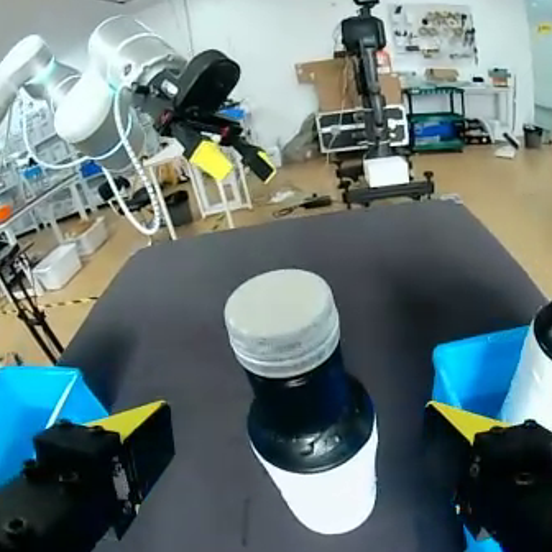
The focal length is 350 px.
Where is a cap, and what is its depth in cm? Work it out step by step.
Location: (283, 317)
Edge pixels: (228, 337), (335, 310)
Size in the image = √((335 - 228)² + (337 - 310)²) = 110 px
True size ≈ 3.8 cm
Distance from the camera = focal length · true size / size in the image = 350 · 3.8 / 110 = 12.1 cm
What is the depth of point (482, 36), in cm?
315.0
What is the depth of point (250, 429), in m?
0.153
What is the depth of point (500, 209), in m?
2.174
